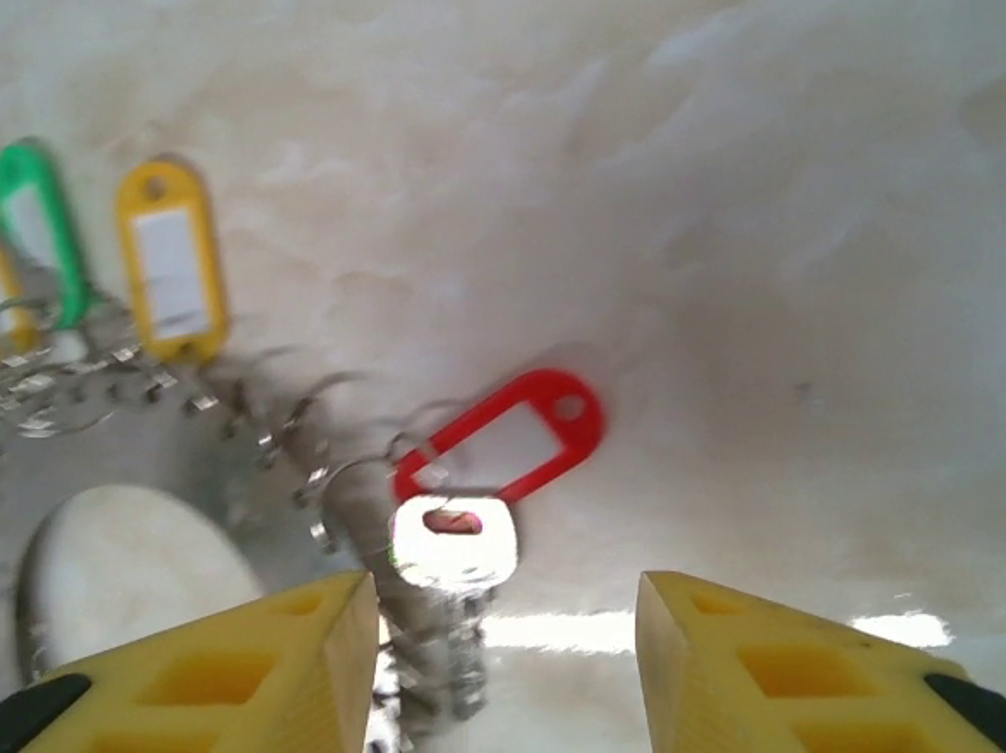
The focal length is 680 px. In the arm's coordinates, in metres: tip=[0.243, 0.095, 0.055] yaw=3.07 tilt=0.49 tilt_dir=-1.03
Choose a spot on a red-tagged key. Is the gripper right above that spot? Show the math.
Red-tagged key: at (507, 433)
Spot straight below the gripper: (574, 506)
Offset right in the picture ≈ -0.015 m
Offset up in the picture ≈ 0.015 m
Picture right, in the arm's axes = (cos(yaw), sin(yaw)) = (cos(3.07), sin(3.07)) = (-0.997, 0.072)
Picture up, in the arm's axes = (-sin(yaw), cos(yaw)) = (-0.072, -0.997)
Move = offset right · picture right + offset up · picture up = -0.015 · (-0.997, 0.072) + 0.015 · (-0.072, -0.997) = (0.014, -0.016) m
Goal = tip + move = (0.243, 0.095) + (0.014, -0.016) = (0.257, 0.079) m
Distance to move = √(0.014² + (-0.016)²) = 0.021 m
Lined up (within 0.02 m)? 0.021 ≥ 0.02, so no
